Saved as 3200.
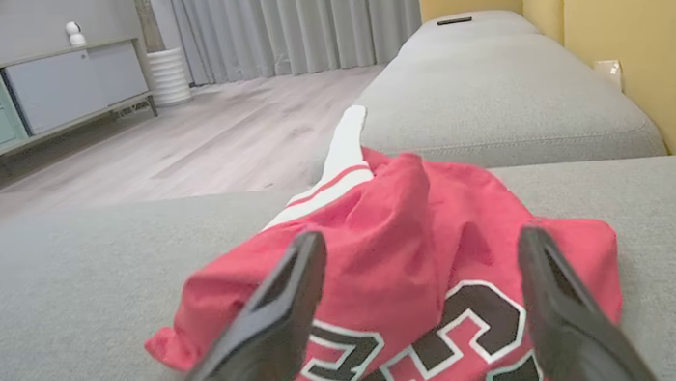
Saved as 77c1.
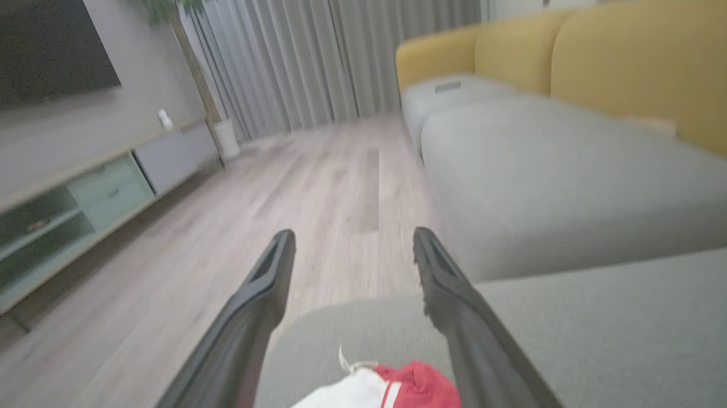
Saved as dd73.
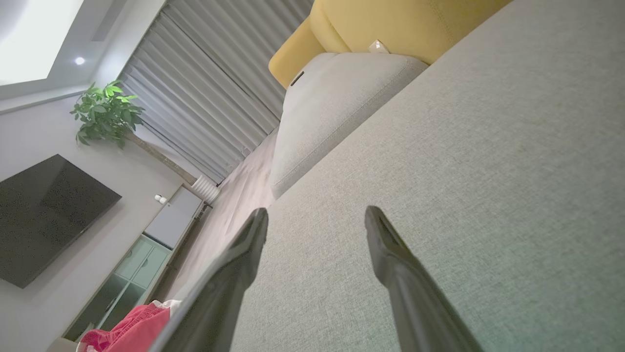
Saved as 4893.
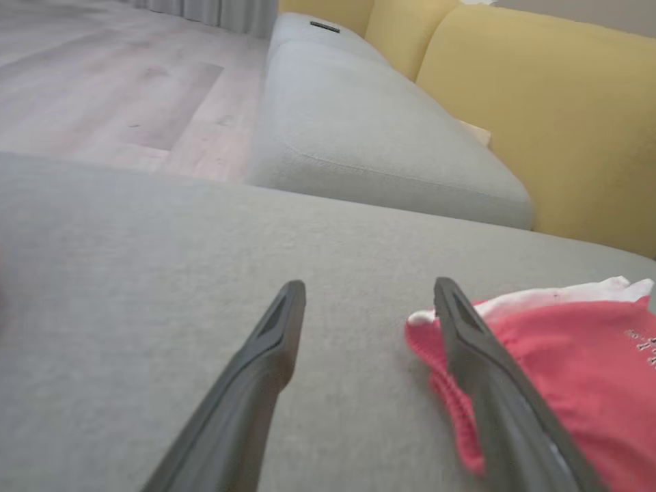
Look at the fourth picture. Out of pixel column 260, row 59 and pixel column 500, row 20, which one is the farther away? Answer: pixel column 260, row 59
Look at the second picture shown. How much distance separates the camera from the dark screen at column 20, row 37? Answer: Looks like 151cm.
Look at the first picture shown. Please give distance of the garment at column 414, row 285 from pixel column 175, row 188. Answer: Best guess: 180cm.
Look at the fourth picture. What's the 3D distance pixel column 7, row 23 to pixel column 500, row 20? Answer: Roughly 239cm.
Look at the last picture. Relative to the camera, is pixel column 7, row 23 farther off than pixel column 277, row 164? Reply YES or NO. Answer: YES
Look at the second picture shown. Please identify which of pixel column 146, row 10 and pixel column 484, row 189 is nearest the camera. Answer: It looks like pixel column 484, row 189 is nearer.
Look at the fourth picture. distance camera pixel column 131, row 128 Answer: Close to 122cm.
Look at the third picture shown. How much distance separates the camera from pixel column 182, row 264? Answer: 248cm from the camera.
